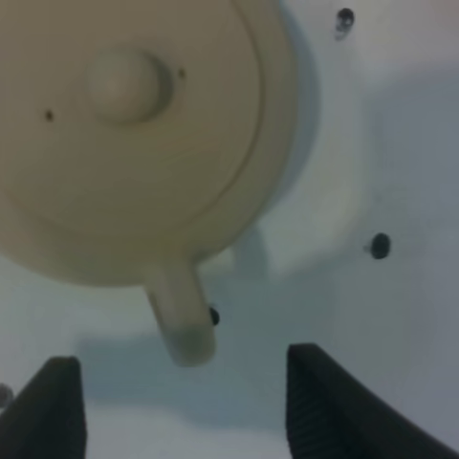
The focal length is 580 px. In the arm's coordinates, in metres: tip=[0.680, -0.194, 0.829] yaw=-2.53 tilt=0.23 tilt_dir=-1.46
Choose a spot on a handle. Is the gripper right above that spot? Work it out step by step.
Handle: pixel (181, 320)
Going straight down, the gripper lands at: (161, 350)
Error right in the picture ≈ 0.004 m
Error up in the picture ≈ 0.007 m
Picture right, in the arm's axes = (cos(yaw), sin(yaw)) = (cos(-2.53), sin(-2.53)) = (-0.819, -0.574)
Picture up, in the arm's axes = (-sin(yaw), cos(yaw)) = (0.574, -0.819)
Move = error right × picture right + error up × picture up = 0.004 × (-0.819, -0.574) + 0.007 × (0.574, -0.819) = (0.001, -0.008) m
New position = tip + move = (0.680, -0.194) + (0.001, -0.008) = (0.681, -0.202) m
Distance to move = √(0.001² + (-0.008)²) = 0.008 m
Lined up (within 0.02 m)? 0.008 < 0.02, so yes
